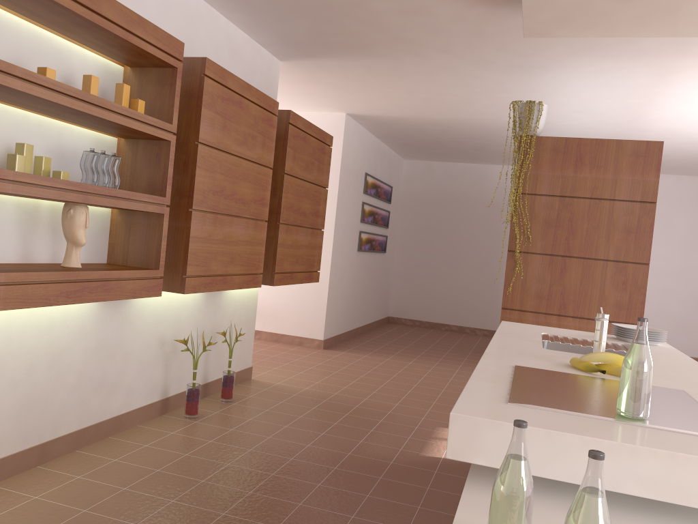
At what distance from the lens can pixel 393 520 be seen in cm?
254

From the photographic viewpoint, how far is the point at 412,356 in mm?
6523

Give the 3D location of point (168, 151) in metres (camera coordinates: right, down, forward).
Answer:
(-0.84, -0.52, 2.83)

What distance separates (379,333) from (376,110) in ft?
10.2

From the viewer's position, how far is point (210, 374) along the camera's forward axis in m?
4.16

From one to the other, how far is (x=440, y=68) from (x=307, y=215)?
1.48m

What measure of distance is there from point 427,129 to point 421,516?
491 cm

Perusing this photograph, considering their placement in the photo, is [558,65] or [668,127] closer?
[558,65]

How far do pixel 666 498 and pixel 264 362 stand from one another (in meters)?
4.51

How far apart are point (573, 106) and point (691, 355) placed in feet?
15.3

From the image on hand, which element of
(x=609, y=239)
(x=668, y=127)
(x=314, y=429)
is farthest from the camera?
(x=668, y=127)

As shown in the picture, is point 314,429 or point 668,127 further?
point 668,127

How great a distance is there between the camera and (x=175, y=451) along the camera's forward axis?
3076 mm

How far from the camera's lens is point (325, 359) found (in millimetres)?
5889

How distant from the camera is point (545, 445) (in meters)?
1.24

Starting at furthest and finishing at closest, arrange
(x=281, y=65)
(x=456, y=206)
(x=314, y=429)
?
1. (x=456, y=206)
2. (x=281, y=65)
3. (x=314, y=429)

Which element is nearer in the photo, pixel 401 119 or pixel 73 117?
pixel 73 117

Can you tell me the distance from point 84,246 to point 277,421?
1633 mm

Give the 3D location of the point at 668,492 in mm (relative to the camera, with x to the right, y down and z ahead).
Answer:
(620, 447, 1174)

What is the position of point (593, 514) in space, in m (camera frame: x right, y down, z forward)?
(0.34, 0.35, 0.85)

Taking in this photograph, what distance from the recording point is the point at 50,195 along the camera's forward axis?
2.16m

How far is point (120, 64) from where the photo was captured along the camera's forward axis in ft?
9.46

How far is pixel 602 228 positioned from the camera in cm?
401
